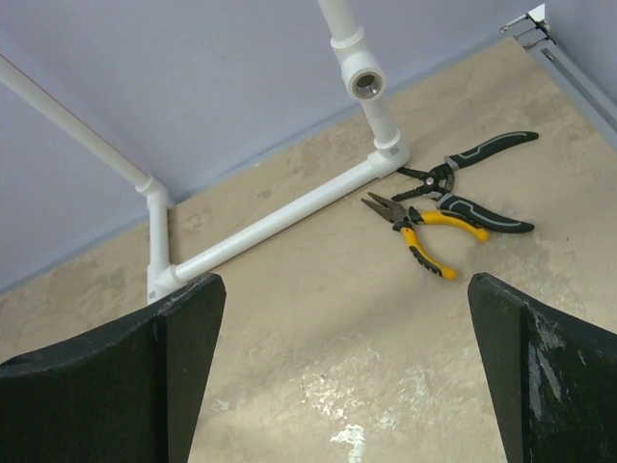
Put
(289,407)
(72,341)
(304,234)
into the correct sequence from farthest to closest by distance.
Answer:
1. (304,234)
2. (289,407)
3. (72,341)

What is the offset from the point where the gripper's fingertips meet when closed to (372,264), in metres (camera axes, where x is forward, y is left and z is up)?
(0.321, -0.060, -0.009)

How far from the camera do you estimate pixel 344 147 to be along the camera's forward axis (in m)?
0.589

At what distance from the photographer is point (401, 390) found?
0.384 meters

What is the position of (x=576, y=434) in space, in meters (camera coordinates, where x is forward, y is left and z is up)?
(0.075, -0.052, -0.040)

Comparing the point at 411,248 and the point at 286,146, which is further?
the point at 286,146

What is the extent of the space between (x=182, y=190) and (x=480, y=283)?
0.649m

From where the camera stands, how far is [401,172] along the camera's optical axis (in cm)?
51.1

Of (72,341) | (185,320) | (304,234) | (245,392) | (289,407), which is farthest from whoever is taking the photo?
(304,234)

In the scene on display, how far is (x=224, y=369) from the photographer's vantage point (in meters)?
0.493

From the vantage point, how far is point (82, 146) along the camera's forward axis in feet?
2.120

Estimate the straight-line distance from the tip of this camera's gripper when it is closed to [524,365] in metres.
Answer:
0.064

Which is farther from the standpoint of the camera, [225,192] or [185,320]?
[225,192]

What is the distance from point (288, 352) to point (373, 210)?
0.192 metres

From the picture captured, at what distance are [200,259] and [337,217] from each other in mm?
193

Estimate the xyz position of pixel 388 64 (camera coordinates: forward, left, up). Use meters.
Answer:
(0.601, -0.118, 0.243)

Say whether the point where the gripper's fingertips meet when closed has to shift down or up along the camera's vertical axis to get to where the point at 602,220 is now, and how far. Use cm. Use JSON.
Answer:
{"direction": "up", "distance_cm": 3.9}

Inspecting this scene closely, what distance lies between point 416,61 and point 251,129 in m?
0.270

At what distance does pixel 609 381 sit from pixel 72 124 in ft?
2.148

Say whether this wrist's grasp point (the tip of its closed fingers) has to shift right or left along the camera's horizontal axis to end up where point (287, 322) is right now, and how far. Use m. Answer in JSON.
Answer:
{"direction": "left", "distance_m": 0.036}

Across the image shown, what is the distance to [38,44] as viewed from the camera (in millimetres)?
537

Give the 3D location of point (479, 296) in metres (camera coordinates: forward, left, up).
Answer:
(0.134, -0.057, -0.022)

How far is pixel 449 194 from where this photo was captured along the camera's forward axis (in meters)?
0.456

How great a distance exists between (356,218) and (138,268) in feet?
1.189

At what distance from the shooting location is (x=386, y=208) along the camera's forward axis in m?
0.489

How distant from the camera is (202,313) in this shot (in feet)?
0.427

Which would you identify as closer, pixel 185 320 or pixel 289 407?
pixel 185 320
